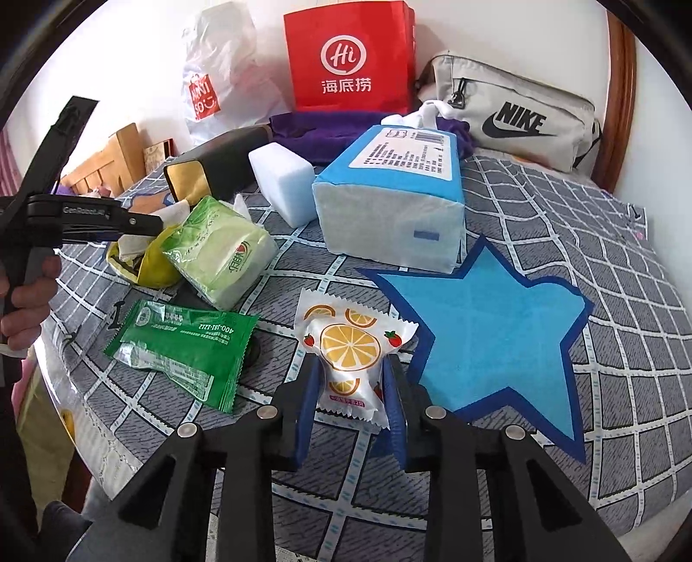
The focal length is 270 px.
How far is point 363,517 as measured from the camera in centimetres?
7.6

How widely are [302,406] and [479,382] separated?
8.3cm

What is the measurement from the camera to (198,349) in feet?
0.411

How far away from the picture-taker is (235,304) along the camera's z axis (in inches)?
6.05

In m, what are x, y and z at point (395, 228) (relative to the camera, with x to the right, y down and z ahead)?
(0.026, -0.039, 0.152)

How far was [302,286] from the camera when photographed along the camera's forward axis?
160 mm

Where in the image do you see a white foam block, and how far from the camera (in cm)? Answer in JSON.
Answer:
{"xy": [281, 182], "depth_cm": 17.3}

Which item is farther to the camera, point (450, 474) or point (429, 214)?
point (429, 214)

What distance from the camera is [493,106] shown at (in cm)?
31.5

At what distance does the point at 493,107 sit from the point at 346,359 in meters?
0.462

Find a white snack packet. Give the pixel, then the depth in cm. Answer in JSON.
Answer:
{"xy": [350, 346], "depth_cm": 12.0}

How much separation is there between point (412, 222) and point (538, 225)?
5.52 inches

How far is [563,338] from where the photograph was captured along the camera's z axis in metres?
0.117

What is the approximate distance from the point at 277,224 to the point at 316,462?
0.184m

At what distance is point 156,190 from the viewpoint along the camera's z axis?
321 millimetres

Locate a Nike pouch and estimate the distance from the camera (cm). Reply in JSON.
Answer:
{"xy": [515, 117], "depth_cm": 31.0}

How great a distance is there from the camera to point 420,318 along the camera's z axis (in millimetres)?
140

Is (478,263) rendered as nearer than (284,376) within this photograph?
No

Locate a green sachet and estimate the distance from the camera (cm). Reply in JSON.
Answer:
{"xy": [182, 346], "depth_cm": 12.8}

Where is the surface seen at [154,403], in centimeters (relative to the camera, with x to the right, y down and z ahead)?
(-10.9, 6.1, 10.9)

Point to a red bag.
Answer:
(350,56)

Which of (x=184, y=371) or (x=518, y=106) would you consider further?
(x=518, y=106)

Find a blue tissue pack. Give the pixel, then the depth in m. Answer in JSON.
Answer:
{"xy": [389, 195], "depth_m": 0.137}
